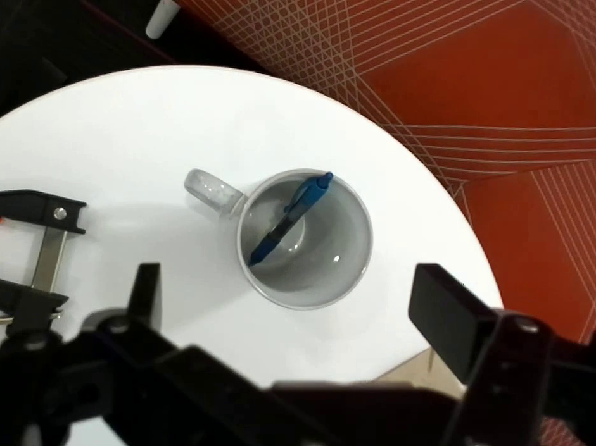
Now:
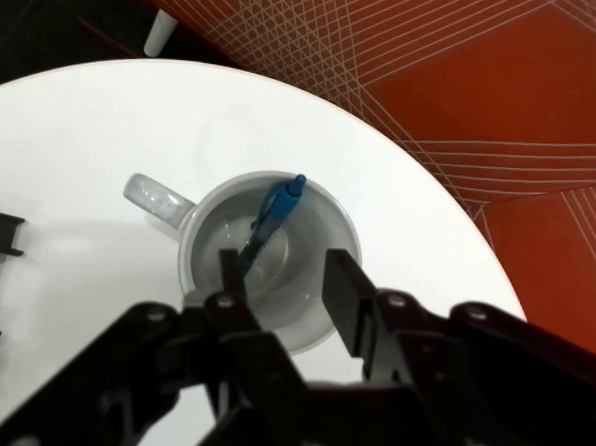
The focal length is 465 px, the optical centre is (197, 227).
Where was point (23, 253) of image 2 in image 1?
[85, 231]
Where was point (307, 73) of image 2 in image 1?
[308, 62]
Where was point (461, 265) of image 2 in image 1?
[444, 238]
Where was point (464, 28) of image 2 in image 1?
[450, 21]
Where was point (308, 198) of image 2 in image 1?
[332, 189]
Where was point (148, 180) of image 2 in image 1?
[207, 175]
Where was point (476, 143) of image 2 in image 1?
[458, 128]
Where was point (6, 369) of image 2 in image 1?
[73, 327]
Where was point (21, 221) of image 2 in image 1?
[83, 205]
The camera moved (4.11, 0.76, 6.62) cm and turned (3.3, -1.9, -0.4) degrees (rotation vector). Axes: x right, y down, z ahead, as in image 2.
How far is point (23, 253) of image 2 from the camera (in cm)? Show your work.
In image 1: (85, 231)
Lens distortion: small
Corrected for the turn = (85, 231) rotated by (-3.3, 1.9, 0.4) degrees = (101, 257)
Shift in x = 101 - 23 = 78 px
Pixels from centre = 101 - 197 = -96 px
Depth = (focal length * move right - pixels from centre * move ahead) / shift = (465 * 4.11 - (-96) * 6.62) / 78 = (1911.15 - (-635.52)) / 78 = 2546.67 / 78 = 32.6 cm
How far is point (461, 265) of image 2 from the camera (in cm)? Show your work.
In image 1: (444, 238)
Lens distortion: small
Corrected for the turn = (444, 238) rotated by (-3.3, 1.9, 0.4) degrees = (465, 267)
Shift in x = 465 - 461 = 4 px, too small to triangulate
Depth ≈ 34.3 cm
